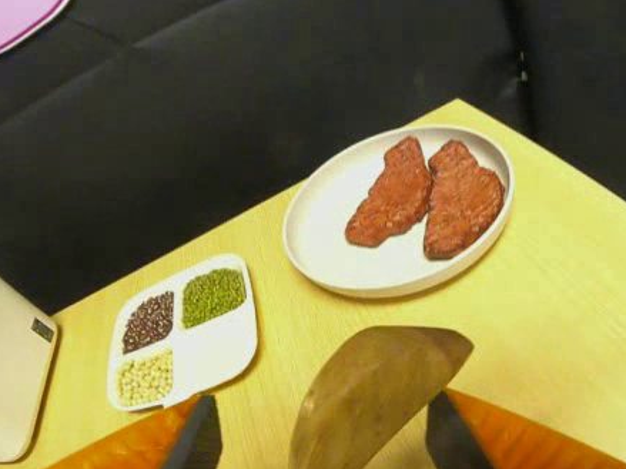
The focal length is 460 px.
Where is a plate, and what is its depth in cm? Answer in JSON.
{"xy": [390, 270], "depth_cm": 32.2}
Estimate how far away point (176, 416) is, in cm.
12.6
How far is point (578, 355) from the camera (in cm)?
21.3
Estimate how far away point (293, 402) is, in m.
0.274
